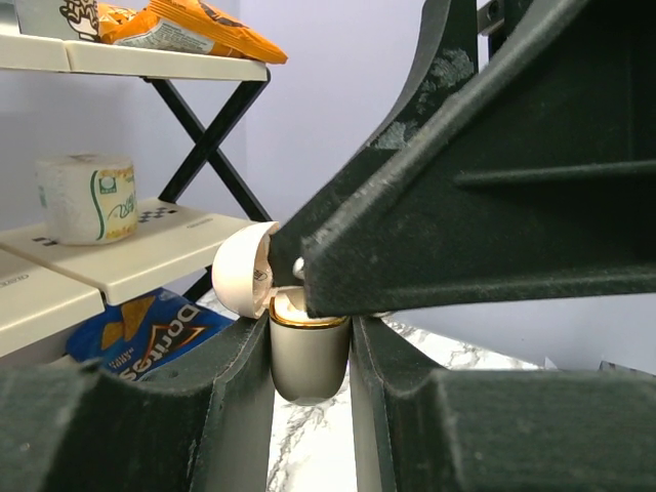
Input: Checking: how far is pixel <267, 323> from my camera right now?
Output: 10.6 cm
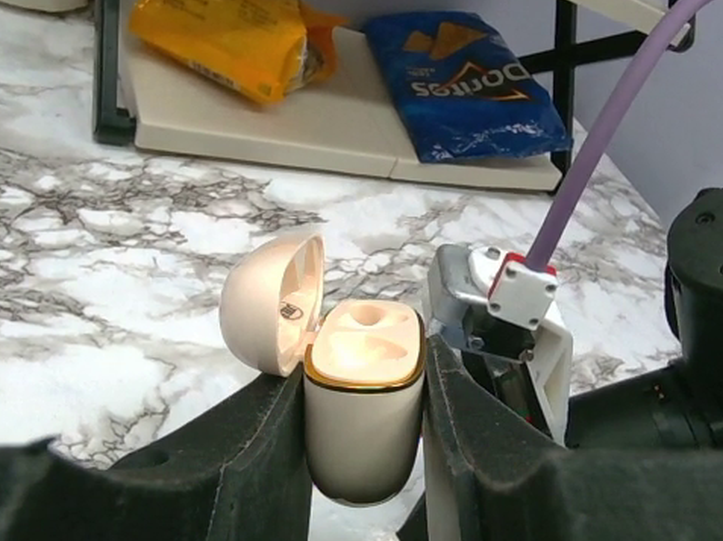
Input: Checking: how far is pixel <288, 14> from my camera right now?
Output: 47.6 cm
